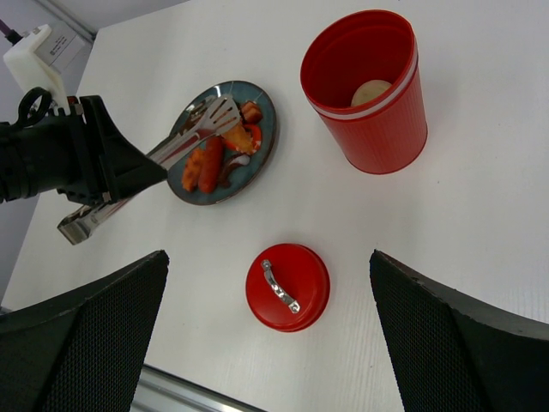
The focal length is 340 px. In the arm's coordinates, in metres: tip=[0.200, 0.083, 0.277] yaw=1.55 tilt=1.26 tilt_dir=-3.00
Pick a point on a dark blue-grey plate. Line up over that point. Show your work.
Dark blue-grey plate: pixel (243, 90)
Spot straight below the gripper: (374, 301)
Gap right in the image: about -0.169 m
Gap up in the image: about 0.326 m
Image right, in the arm's axes = (cos(yaw), sin(yaw)) = (cos(1.55), sin(1.55)) = (0.021, 1.000)
Image up, in the arm's axes = (-sin(yaw), cos(yaw)) = (-1.000, 0.021)
Move = gap right * image right + gap up * image up = -0.169 * (0.021, 1.000) + 0.326 * (-1.000, 0.021) = (-0.330, -0.162) m
Target = tip + move = (0.200, 0.083) + (-0.330, -0.162) = (-0.130, -0.079) m
Distance to move = sqrt((-0.330)^2 + (-0.162)^2) = 0.368 m
Lined up to begin with (within 0.02 m)? 0.368 >= 0.02, so no
